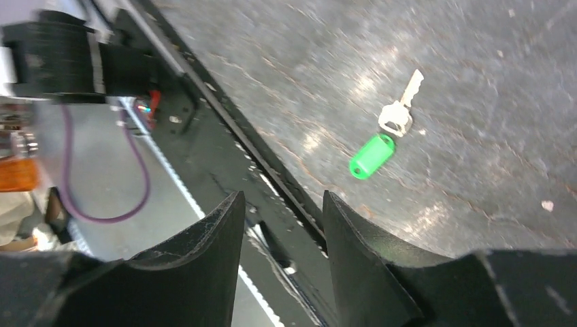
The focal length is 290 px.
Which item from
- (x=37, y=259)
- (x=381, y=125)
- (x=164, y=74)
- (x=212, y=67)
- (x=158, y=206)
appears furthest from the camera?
(x=158, y=206)

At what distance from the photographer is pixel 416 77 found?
23.4 centimetres

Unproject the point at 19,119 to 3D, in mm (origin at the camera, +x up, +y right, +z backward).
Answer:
(99, -595, -645)

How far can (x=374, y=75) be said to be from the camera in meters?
0.251

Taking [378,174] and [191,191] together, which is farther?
[191,191]

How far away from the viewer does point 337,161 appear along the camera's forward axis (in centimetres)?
28.4

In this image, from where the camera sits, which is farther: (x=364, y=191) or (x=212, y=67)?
(x=212, y=67)

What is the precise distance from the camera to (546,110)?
0.196 meters

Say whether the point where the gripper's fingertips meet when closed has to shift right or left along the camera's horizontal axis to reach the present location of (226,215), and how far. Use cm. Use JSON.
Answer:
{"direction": "left", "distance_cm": 2.0}

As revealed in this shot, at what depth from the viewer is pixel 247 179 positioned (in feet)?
1.133

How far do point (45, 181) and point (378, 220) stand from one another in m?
0.754

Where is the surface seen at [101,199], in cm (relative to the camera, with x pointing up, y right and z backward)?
(-6.7, -34.6, -54.3)

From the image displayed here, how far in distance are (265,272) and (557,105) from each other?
1.019 ft

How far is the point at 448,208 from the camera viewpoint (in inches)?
9.42

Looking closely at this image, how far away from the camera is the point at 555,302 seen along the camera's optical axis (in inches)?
1.19

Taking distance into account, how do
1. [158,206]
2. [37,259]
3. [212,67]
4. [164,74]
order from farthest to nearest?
1. [158,206]
2. [164,74]
3. [212,67]
4. [37,259]

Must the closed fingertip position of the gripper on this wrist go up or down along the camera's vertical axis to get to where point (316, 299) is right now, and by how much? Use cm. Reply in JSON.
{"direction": "down", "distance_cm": 13.1}

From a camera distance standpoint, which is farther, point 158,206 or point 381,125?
point 158,206

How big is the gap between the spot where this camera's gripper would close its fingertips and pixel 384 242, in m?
0.073

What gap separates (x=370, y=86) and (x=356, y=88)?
0.012m

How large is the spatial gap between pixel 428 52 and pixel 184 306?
24.1cm

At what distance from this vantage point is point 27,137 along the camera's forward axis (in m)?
0.649

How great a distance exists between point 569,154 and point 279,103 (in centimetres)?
23.4

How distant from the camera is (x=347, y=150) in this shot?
27.7cm

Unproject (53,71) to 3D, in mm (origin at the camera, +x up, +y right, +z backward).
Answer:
(89, -224, -278)

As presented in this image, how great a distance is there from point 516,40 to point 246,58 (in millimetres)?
236

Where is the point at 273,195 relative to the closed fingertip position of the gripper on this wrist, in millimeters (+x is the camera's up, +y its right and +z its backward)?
(-18, -14, -182)
